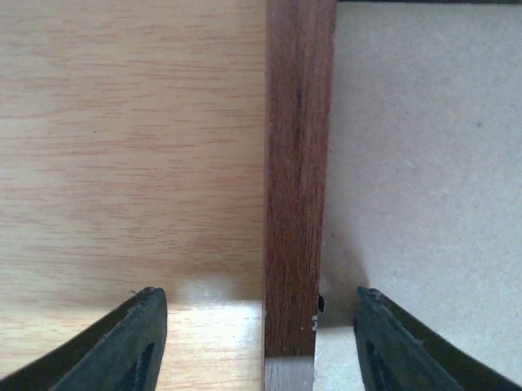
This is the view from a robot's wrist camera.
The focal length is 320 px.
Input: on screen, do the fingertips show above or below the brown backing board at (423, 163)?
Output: below
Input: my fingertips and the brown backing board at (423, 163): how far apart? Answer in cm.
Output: 6.2
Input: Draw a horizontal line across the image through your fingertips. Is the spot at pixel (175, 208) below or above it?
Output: above
